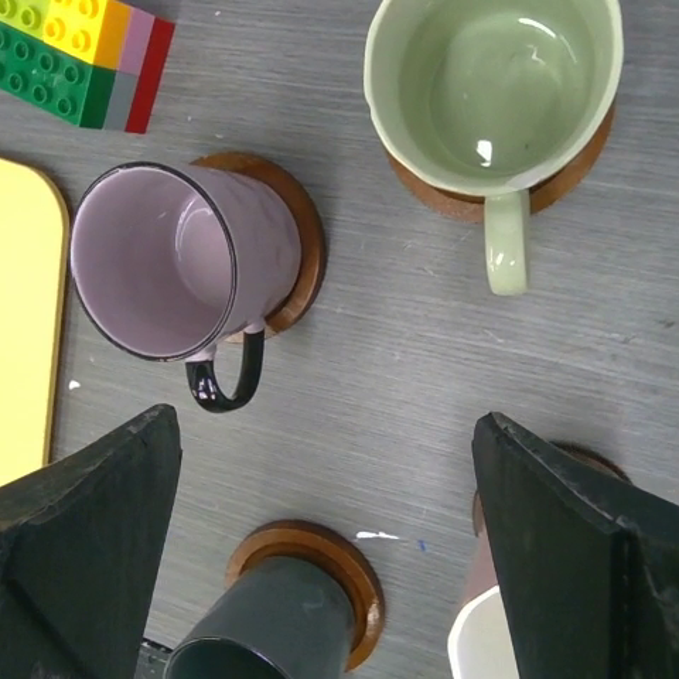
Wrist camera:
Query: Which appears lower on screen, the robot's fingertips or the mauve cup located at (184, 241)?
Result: the robot's fingertips
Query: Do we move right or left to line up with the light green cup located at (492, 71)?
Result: right
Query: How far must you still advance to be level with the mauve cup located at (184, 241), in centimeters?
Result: roughly 19.2 centimeters
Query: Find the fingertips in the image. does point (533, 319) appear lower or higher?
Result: higher
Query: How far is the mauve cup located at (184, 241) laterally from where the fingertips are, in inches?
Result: left: 3.3 inches
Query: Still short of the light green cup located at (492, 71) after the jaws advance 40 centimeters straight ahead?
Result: no
